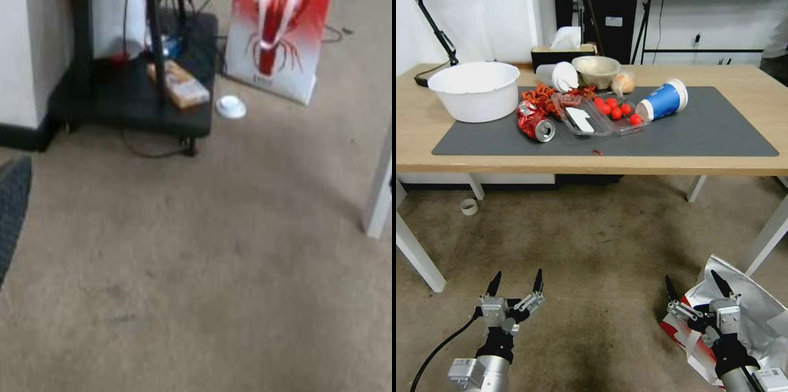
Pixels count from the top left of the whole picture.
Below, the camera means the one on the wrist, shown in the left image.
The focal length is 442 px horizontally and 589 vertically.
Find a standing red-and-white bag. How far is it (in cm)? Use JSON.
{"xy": [280, 24], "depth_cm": 132.3}
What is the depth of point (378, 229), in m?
0.965
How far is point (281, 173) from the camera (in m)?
1.122
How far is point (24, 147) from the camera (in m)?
1.087
